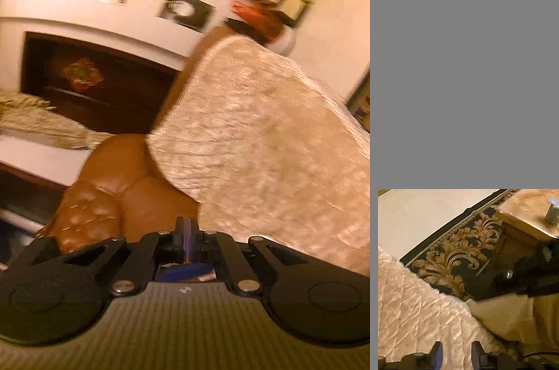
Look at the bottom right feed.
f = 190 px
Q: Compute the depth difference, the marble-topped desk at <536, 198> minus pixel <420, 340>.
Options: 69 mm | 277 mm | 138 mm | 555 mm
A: 277 mm
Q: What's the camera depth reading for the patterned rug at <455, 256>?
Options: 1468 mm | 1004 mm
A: 1004 mm
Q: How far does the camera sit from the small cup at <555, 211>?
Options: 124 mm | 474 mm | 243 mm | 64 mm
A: 474 mm
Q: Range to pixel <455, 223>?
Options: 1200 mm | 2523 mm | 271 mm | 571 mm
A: 1200 mm
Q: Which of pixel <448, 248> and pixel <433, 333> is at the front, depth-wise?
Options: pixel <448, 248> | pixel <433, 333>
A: pixel <433, 333>
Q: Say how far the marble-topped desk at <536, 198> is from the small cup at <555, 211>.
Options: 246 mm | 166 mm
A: 166 mm
